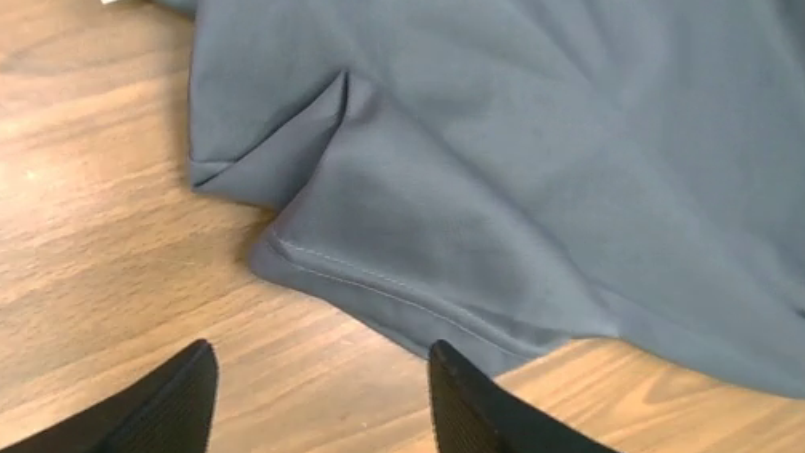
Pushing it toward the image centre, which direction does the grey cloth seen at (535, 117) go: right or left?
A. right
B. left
B.
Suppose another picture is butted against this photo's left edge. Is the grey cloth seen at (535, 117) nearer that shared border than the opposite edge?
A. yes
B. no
B.
